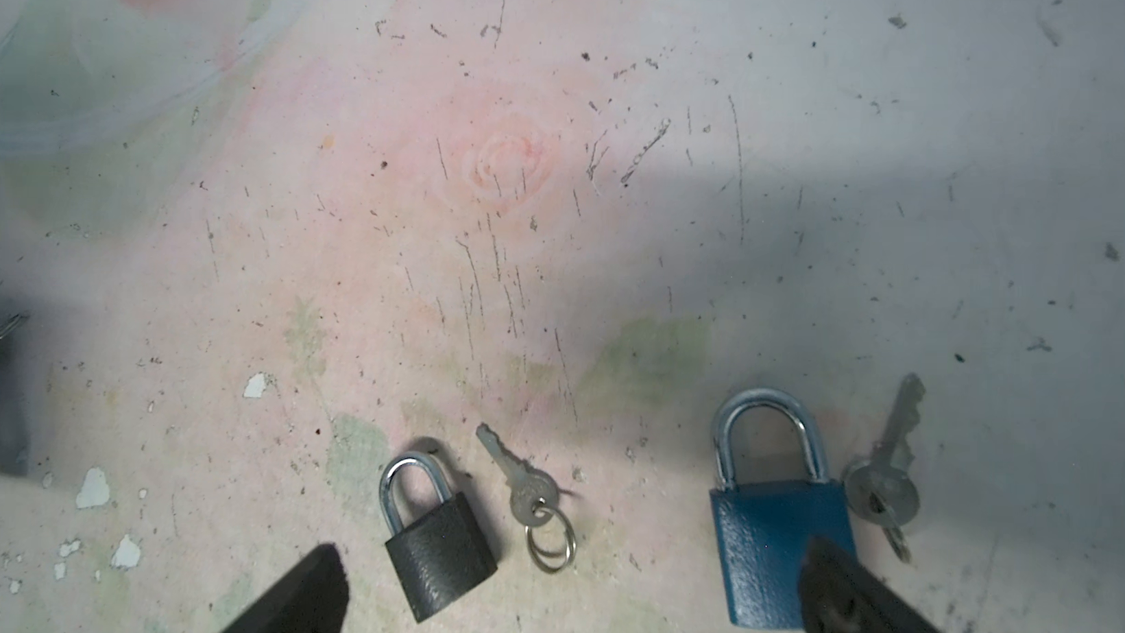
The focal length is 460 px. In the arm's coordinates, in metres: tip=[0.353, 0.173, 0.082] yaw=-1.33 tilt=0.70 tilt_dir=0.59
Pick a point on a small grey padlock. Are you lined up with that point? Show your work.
Small grey padlock: pixel (441, 556)
Spot straight below the gripper: (614, 493)
Offset right in the image ≈ -0.059 m
Offset up in the image ≈ -0.019 m
Image right, in the arm's axes = (cos(yaw), sin(yaw)) = (cos(-1.33), sin(-1.33)) = (0.238, -0.971)
Image up, in the arm's axes = (-sin(yaw), cos(yaw)) = (0.971, 0.238)
Move = offset right × image right + offset up × image up = -0.059 × (0.238, -0.971) + (-0.019) × (0.971, 0.238) = (-0.032, 0.053) m
New position = tip + move = (0.353, 0.173) + (-0.032, 0.053) = (0.321, 0.226) m
Length of the move = √((-0.032)² + 0.053²) = 0.062 m
Lined up (within 0.02 m)? 0.062 ≥ 0.02, so no
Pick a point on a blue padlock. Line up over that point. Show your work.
Blue padlock: pixel (770, 516)
Spot straight below the gripper: (614, 493)
Offset right in the image ≈ 0.047 m
Offset up in the image ≈ -0.001 m
Image right, in the arm's axes = (cos(yaw), sin(yaw)) = (cos(-1.33), sin(-1.33)) = (0.238, -0.971)
Image up, in the arm's axes = (-sin(yaw), cos(yaw)) = (0.971, 0.238)
Move = offset right × image right + offset up × image up = 0.047 × (0.238, -0.971) + (-0.001) × (0.971, 0.238) = (0.010, -0.046) m
New position = tip + move = (0.353, 0.173) + (0.010, -0.046) = (0.363, 0.127) m
Length of the move = √(0.010² + (-0.046)²) = 0.047 m
Lined up before the move (within 0.02 m)? 0.047 ≥ 0.02, so no
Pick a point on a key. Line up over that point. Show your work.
Key: pixel (533, 484)
Spot straight below the gripper: (614, 493)
Offset right in the image ≈ -0.029 m
Offset up in the image ≈ 0.002 m
Image right, in the arm's axes = (cos(yaw), sin(yaw)) = (cos(-1.33), sin(-1.33)) = (0.238, -0.971)
Image up, in the arm's axes = (-sin(yaw), cos(yaw)) = (0.971, 0.238)
Move = offset right × image right + offset up × image up = -0.029 × (0.238, -0.971) + 0.002 × (0.971, 0.238) = (-0.005, 0.029) m
New position = tip + move = (0.353, 0.173) + (-0.005, 0.029) = (0.348, 0.202) m
Length of the move = √((-0.005)² + 0.029²) = 0.029 m
Lined up before the move (within 0.02 m)? 0.029 ≥ 0.02, so no
